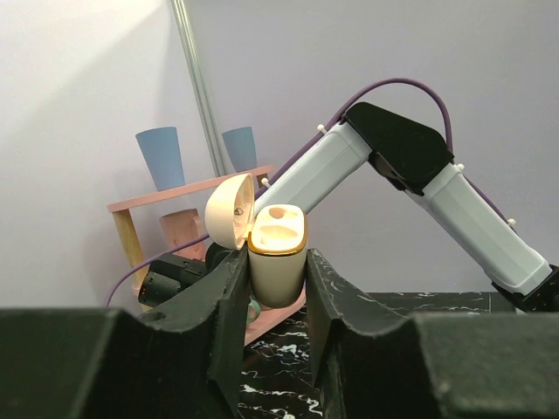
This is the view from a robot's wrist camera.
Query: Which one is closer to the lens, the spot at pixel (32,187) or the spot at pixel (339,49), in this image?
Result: spot at pixel (32,187)
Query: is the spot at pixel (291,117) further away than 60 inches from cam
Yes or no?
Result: No.
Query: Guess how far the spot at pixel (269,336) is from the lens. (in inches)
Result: 29.4
